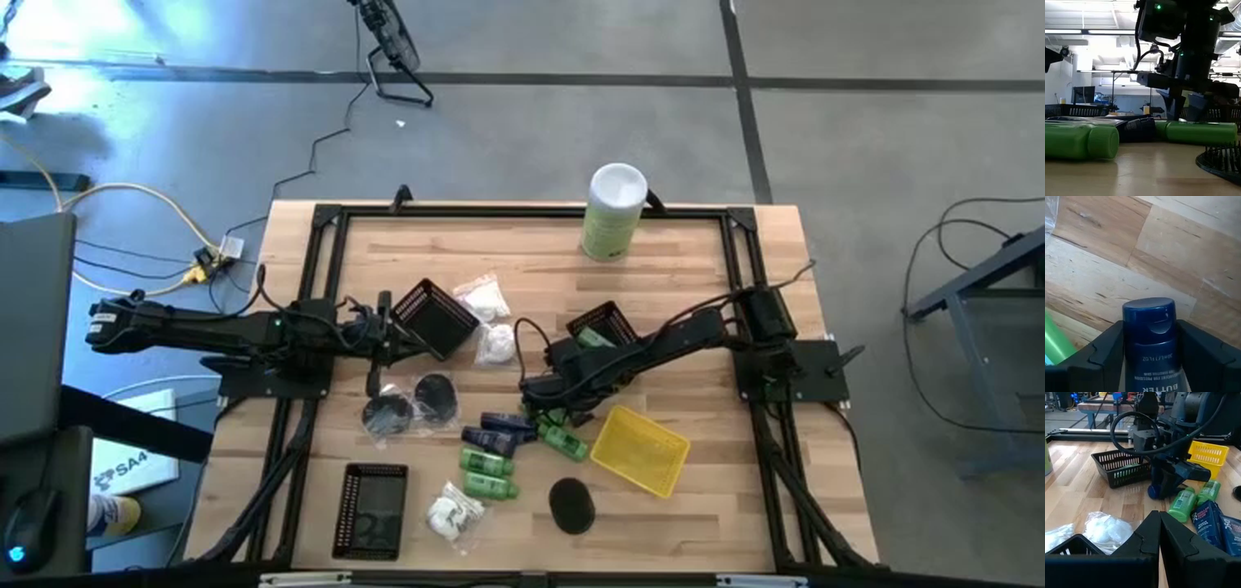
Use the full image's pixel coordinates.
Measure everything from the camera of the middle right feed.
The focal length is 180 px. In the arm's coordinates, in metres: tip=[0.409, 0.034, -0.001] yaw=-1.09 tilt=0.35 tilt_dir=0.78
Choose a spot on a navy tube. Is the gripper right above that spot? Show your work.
Navy tube: at (1150, 340)
Where the gripper would land: (1153, 326)
Error right in the image ≈ -0.001 m
Error up in the image ≈ -0.003 m
Image right, in the arm's axes = (cos(yaw), sin(yaw)) = (cos(-1.09), sin(-1.09)) = (0.462, -0.887)
Image up, in the arm's axes = (-sin(yaw), cos(yaw)) = (0.887, 0.462)
Move = error right * image right + error up * image up = -0.001 * (0.462, -0.887) + (-0.003) * (0.887, 0.462) = (-0.003, 0.000) m
Goal = tip + move = (0.409, 0.034) + (-0.003, 0.000) = (0.406, 0.034) m
Length of the move = sqrt((-0.003)^2 + 0.000^2) = 0.003 m
Lined up (within 0.02 m)? 0.003 < 0.02, so yes
